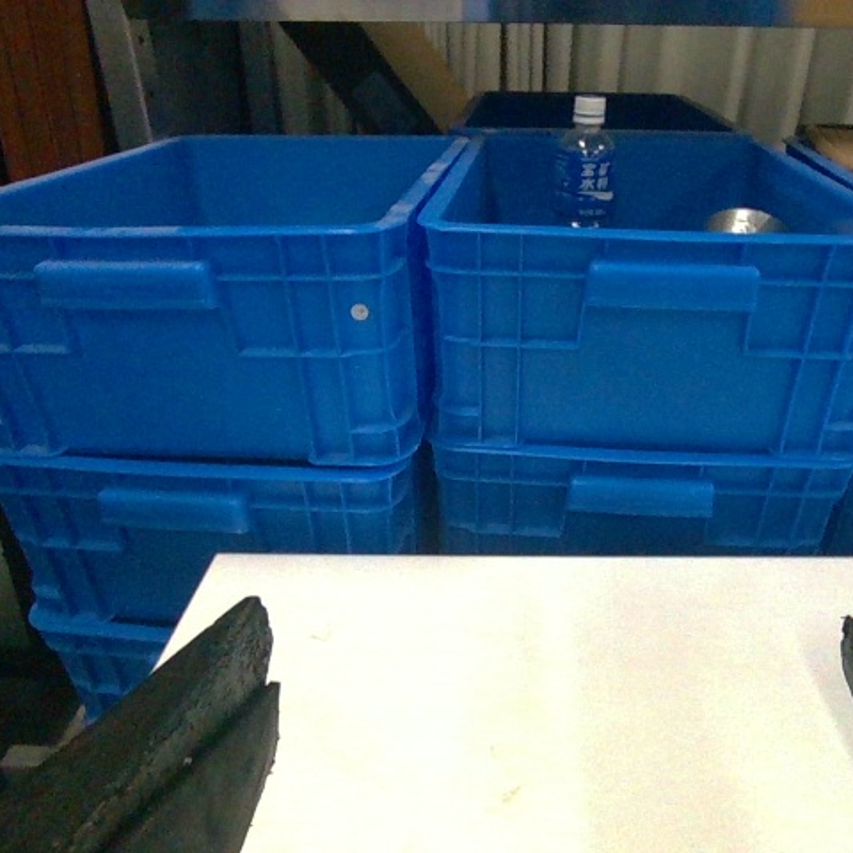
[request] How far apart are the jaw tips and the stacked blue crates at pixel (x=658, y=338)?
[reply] 38.8 centimeters.
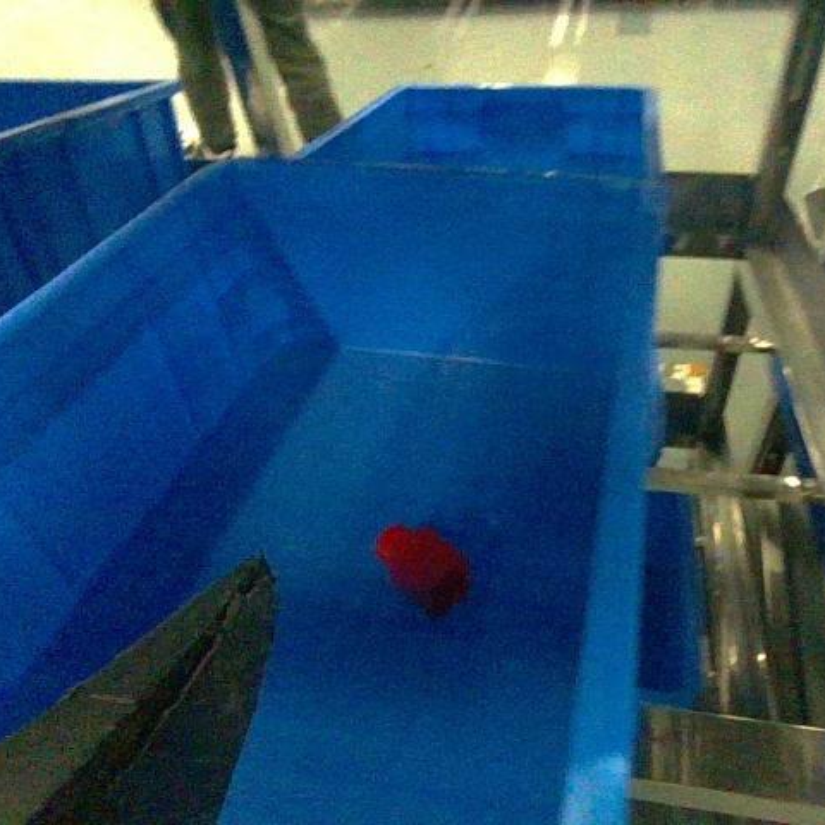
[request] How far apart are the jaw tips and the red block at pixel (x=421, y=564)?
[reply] 30.1 centimeters.
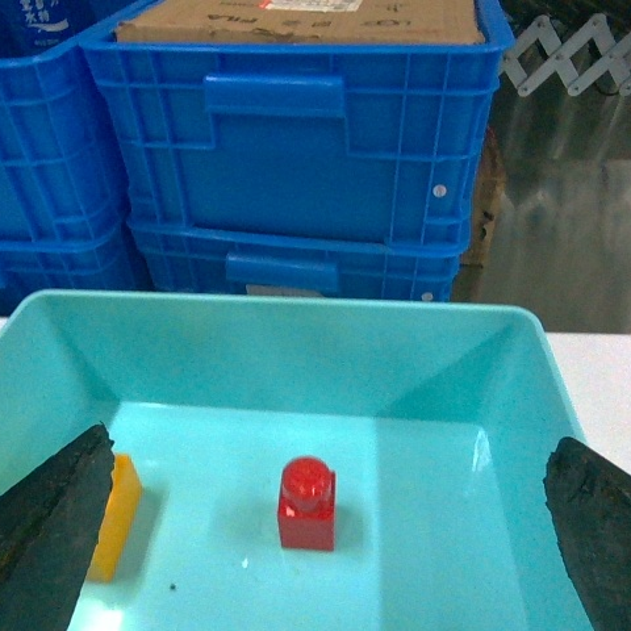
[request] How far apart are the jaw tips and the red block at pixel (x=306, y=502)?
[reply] 18.7 centimeters.
